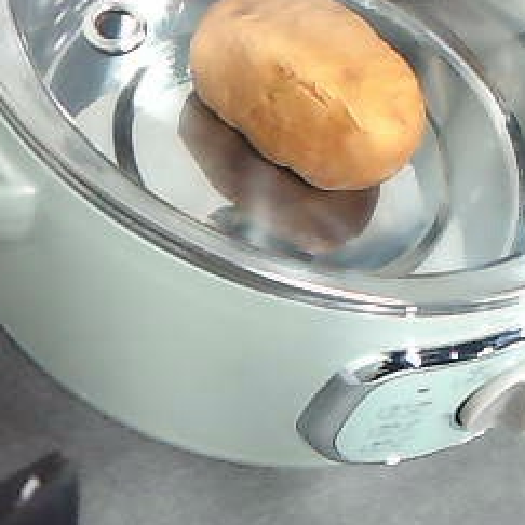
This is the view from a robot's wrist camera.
The physical length of the orange-brown oval potato at (290, 65) comes to roughly four inches.
